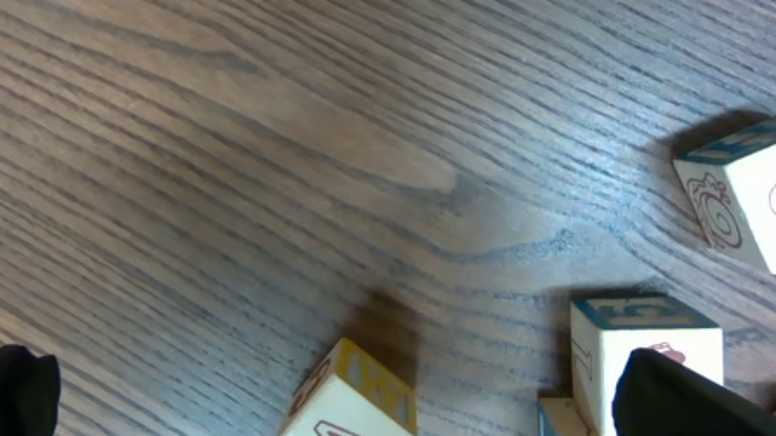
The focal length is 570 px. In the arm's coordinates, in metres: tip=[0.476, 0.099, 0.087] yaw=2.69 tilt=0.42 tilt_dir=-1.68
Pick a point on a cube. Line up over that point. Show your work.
Cube: pixel (773, 181)
Spot straight below the gripper: (352, 266)
Offset right in the image ≈ 0.105 m
Offset up in the image ≈ 0.032 m
Image right, in the arm's axes = (cos(yaw), sin(yaw)) = (cos(2.69), sin(2.69)) = (-0.900, 0.436)
Image up, in the arm's axes = (-sin(yaw), cos(yaw)) = (-0.436, -0.900)
Move = offset right × image right + offset up × image up = 0.105 × (-0.900, 0.436) + 0.032 × (-0.436, -0.900) = (-0.108, 0.017) m
Target = tip + move = (0.476, 0.099) + (-0.108, 0.017) = (0.368, 0.116) m
Length of the move = √((-0.108)² + 0.017²) = 0.109 m
Lined up to begin with (within 0.02 m)? 0.109 ≥ 0.02, so no
